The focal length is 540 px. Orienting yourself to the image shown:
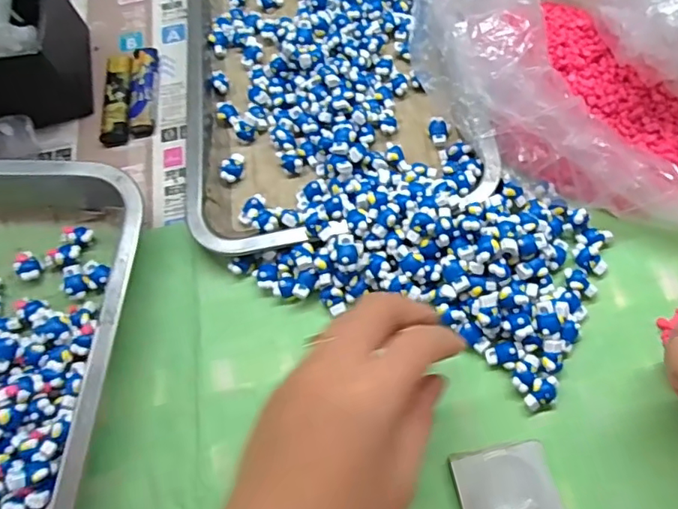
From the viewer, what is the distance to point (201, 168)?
0.380 meters

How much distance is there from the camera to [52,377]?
337 millimetres

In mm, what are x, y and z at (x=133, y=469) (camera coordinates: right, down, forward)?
(-114, 120, 329)

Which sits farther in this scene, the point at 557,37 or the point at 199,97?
the point at 199,97

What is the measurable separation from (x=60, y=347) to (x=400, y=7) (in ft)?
1.121

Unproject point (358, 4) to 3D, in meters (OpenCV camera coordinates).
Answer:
(0.017, -0.202, 0.422)

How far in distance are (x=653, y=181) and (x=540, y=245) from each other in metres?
0.082

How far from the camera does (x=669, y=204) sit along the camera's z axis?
12.08 inches

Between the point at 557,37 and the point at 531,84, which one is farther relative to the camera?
the point at 557,37

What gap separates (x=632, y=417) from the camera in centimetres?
29.1

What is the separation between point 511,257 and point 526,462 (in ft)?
0.367

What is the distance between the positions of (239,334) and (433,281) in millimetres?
126

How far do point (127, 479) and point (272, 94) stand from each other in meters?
0.266

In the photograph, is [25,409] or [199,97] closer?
[25,409]

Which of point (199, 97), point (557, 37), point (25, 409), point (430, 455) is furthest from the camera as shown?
point (199, 97)

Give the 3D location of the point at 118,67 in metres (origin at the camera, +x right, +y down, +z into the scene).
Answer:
(-0.174, -0.151, 0.441)

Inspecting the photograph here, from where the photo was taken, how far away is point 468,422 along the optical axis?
304mm

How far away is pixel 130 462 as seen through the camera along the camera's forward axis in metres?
0.330

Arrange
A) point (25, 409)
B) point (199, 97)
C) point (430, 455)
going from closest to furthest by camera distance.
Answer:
1. point (430, 455)
2. point (25, 409)
3. point (199, 97)

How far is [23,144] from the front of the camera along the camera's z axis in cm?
41.2

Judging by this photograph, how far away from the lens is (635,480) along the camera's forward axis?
28.0cm

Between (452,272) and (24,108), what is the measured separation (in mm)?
351

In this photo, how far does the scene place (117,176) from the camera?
36.2cm
